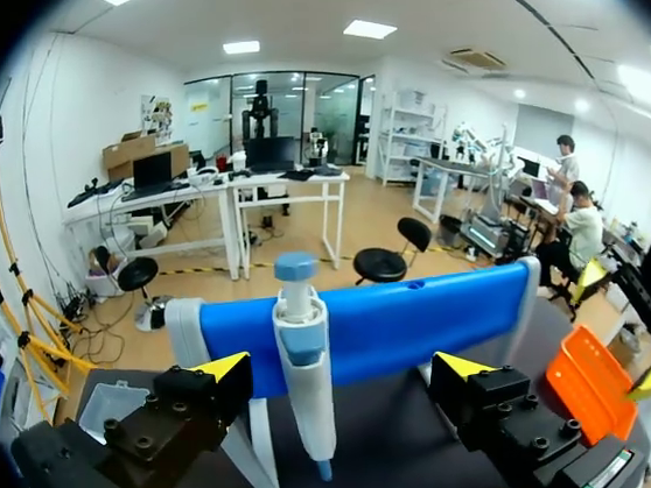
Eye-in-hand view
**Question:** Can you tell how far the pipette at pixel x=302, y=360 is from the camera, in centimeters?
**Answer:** about 10.2cm

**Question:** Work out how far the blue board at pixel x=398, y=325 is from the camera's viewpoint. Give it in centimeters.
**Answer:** about 14.9cm

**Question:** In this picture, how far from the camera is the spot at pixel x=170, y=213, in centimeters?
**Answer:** about 263.7cm

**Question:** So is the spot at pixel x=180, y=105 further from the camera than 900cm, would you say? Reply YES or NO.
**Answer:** NO

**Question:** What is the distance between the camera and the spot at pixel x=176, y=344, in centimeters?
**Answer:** about 11.2cm

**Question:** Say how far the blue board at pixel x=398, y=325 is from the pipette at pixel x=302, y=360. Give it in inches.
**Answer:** about 2.9in

